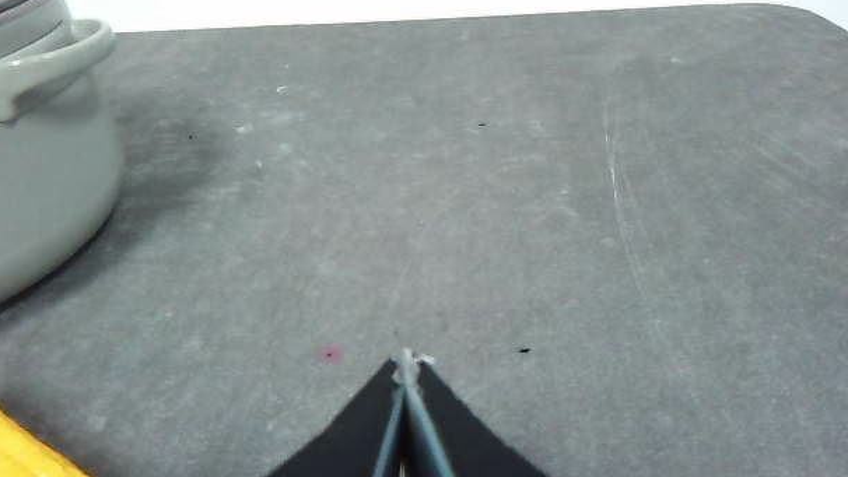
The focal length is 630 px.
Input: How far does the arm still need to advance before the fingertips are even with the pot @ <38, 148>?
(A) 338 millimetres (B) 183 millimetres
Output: B
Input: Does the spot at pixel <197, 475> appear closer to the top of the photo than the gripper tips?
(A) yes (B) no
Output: B
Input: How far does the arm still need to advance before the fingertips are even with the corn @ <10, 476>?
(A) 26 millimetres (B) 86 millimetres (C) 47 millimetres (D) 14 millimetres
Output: C
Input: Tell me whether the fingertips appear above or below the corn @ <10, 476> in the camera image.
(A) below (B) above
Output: B
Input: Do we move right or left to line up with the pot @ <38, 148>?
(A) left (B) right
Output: A
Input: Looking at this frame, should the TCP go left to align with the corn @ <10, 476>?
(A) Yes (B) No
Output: A
